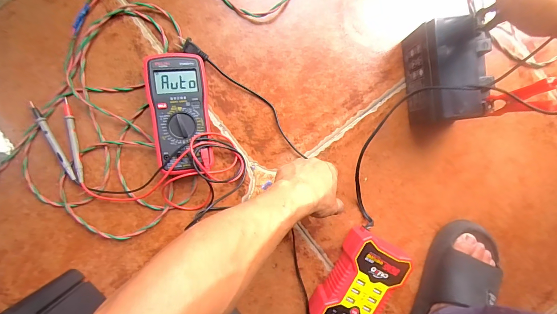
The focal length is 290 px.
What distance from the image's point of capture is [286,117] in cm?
49.7

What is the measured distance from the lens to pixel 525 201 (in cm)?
52.4

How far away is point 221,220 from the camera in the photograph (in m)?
0.259

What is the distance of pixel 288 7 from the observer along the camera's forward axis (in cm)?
49.2

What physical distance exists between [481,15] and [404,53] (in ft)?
0.381

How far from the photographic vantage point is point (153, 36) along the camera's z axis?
48.9 centimetres

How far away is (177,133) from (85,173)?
0.177 meters

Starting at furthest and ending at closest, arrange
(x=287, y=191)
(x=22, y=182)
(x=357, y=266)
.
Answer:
(x=22, y=182)
(x=357, y=266)
(x=287, y=191)

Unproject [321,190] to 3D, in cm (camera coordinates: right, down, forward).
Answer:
(5.0, 4.0, 34.5)

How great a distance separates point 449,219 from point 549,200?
0.186m

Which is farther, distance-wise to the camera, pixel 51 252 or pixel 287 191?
pixel 51 252

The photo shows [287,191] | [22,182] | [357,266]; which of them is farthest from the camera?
[22,182]

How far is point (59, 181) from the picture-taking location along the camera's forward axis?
486 mm

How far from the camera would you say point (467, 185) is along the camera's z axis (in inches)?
20.44

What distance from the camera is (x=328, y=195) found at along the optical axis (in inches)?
14.04

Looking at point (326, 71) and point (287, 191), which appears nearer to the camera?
point (287, 191)

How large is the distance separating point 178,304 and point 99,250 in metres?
0.392

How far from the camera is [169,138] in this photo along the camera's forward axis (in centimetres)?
45.3

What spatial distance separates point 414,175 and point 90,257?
57.2 centimetres

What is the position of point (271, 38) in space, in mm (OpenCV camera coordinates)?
(-12, -200, 495)

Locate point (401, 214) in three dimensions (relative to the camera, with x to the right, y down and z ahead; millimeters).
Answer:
(216, 102, 516)

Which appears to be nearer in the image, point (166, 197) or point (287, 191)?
point (287, 191)

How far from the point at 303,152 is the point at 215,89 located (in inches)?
7.21
